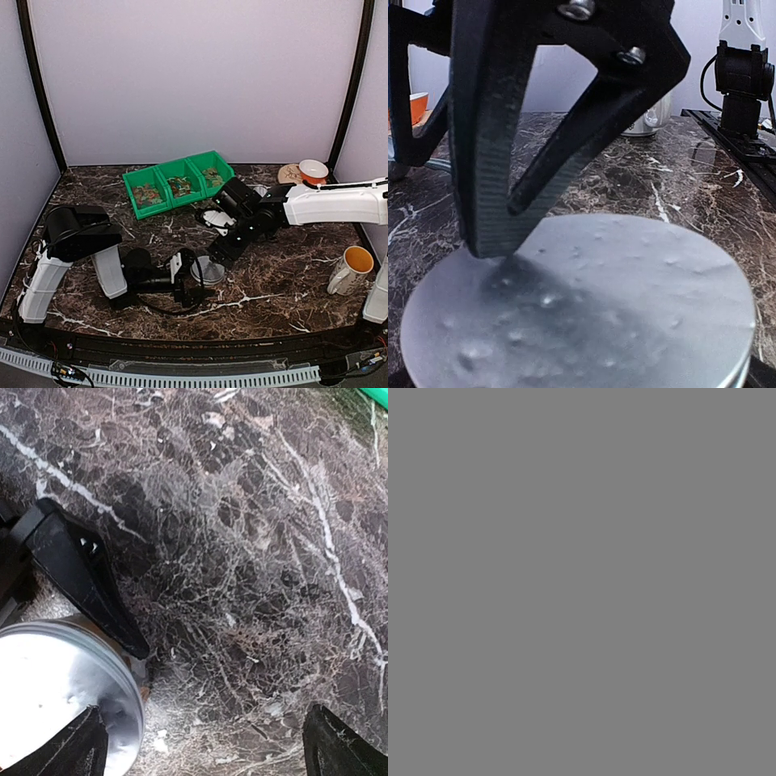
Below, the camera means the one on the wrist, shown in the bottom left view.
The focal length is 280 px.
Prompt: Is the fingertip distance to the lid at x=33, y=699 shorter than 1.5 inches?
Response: no

